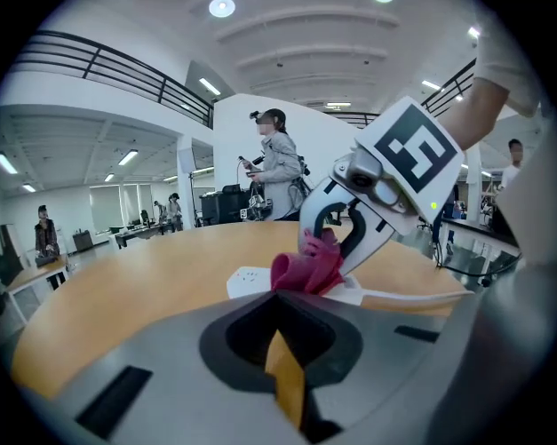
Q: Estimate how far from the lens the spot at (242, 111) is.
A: 2.960 m
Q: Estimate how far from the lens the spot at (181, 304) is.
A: 0.169 m
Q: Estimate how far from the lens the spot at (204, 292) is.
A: 0.205 m
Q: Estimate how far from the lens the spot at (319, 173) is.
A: 2.894 m
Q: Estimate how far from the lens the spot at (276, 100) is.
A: 2.701 m
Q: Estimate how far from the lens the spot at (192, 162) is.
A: 2.047 m
